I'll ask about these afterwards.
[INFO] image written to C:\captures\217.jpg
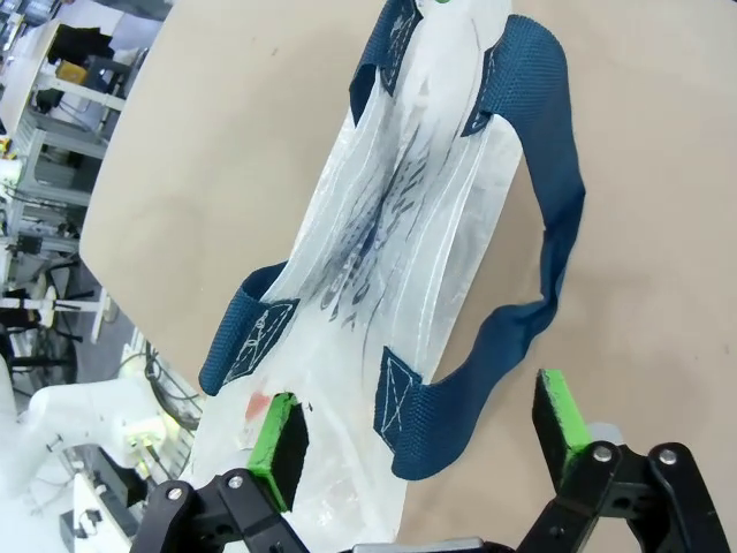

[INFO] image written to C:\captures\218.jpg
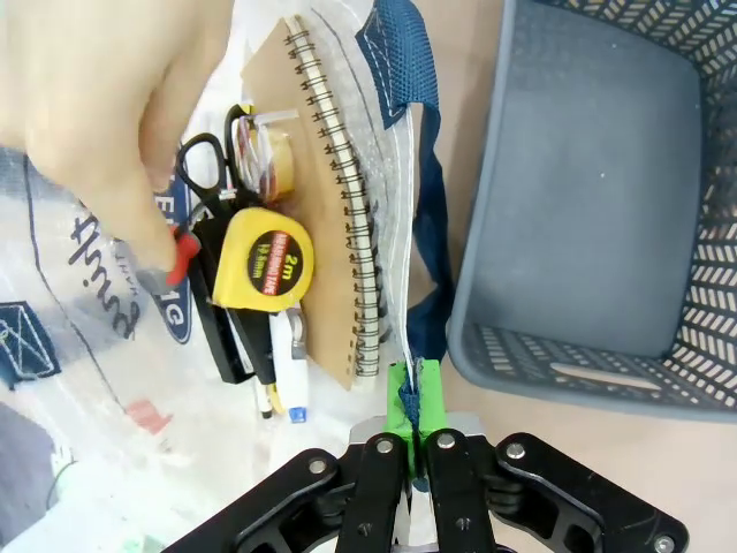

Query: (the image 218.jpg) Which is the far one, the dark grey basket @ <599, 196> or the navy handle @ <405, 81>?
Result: The dark grey basket
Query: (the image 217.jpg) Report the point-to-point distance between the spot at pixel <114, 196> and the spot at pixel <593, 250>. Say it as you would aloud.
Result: Twenty-six inches
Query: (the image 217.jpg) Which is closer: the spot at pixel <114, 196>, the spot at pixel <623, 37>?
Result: The spot at pixel <623, 37>
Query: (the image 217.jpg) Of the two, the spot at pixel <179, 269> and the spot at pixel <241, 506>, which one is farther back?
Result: The spot at pixel <179, 269>
